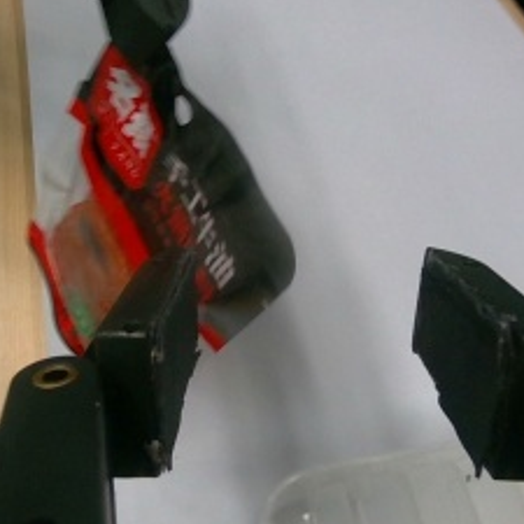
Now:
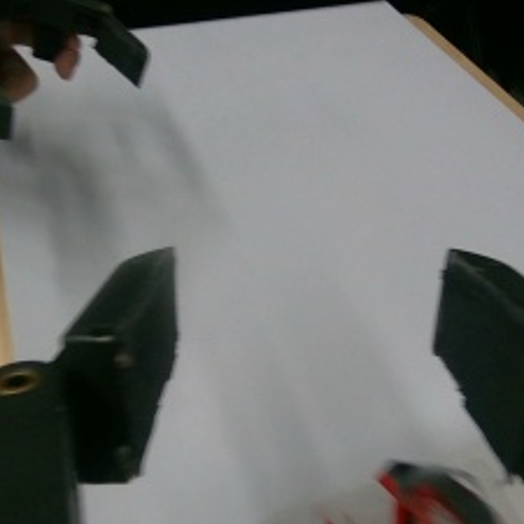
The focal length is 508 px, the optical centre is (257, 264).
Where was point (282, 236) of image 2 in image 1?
[323, 195]
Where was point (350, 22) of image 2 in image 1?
out of view
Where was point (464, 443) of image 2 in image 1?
hidden
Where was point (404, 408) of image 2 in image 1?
[420, 386]
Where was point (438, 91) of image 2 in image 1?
[501, 65]
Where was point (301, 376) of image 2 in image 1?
[325, 339]
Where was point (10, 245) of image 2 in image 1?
[46, 162]
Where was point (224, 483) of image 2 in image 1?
[240, 432]
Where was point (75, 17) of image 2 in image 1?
out of view
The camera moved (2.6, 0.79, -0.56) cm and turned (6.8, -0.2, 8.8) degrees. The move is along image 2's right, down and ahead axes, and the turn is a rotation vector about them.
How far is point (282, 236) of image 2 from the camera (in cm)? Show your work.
Match in image 1: (323, 195)
Lens distortion: small
Corrected for the turn = (323, 195) rotated by (-6.8, 0.2, -8.8) degrees = (317, 246)
Parallax in x = 317 - 282 = 35 px
Pixels from centre = 317 - 257 = 60 px
Depth = (focal length · move right - pixels from centre · move ahead) / parallax = (508 · 2.6 - 60 · (-0.56)) / 35 = (1320.8 - (-33.6)) / 35 = 1354.4 / 35 = 38.7 cm
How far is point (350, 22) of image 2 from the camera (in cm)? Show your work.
Match in image 1: out of view, so can't triangulate
Estimated depth ≈ 61.4 cm
